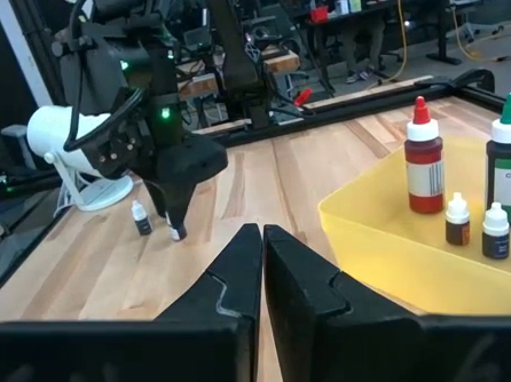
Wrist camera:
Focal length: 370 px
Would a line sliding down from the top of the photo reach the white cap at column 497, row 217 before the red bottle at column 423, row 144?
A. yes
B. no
B. no

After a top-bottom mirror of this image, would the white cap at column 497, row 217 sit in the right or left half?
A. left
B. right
B. right

